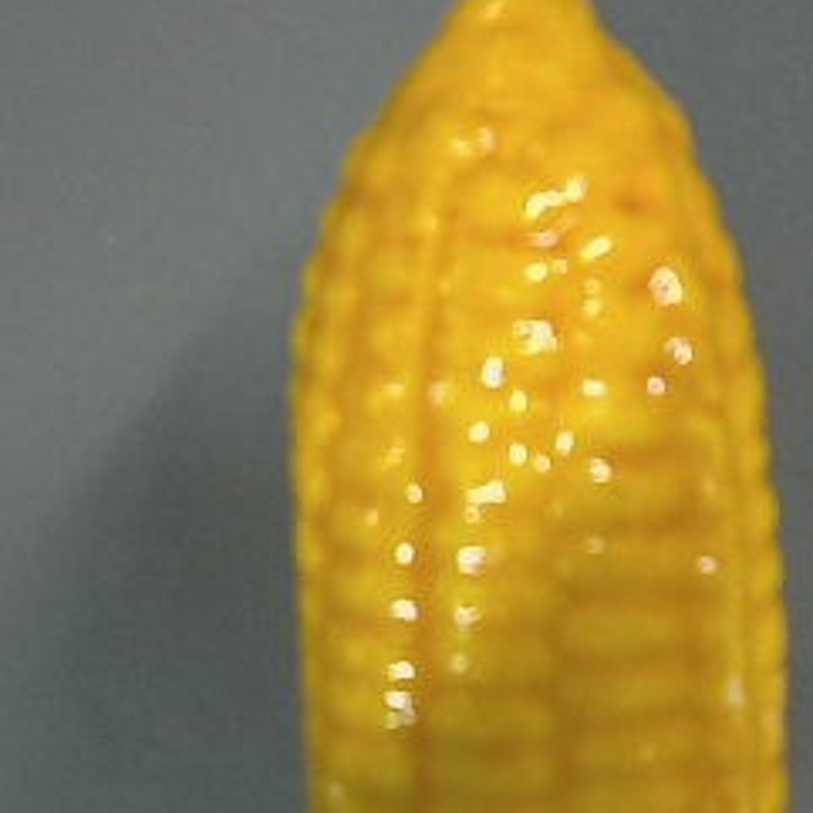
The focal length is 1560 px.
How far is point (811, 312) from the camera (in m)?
0.203
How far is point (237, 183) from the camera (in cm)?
21.1
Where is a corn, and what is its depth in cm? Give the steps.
Pixel: (538, 565)
Opposite edges: (298, 515), (774, 499)
Size in pixels = √((774 - 298)² + (515 - 499)²) = 476 px
True size ≈ 4.0 cm
Depth = focal length × true size / size in pixels = 1560 × 4.0 / 476 = 13.1 cm
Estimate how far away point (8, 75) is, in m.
0.215
